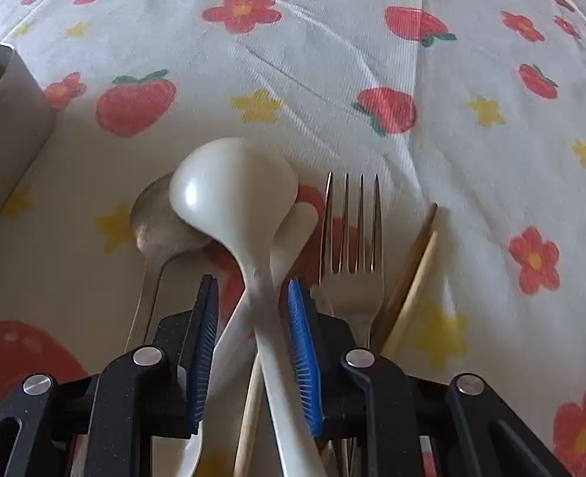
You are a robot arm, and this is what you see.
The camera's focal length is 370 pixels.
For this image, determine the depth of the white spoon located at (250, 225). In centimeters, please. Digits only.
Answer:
13.2
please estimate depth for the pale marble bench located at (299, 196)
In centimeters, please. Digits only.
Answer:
Not in frame
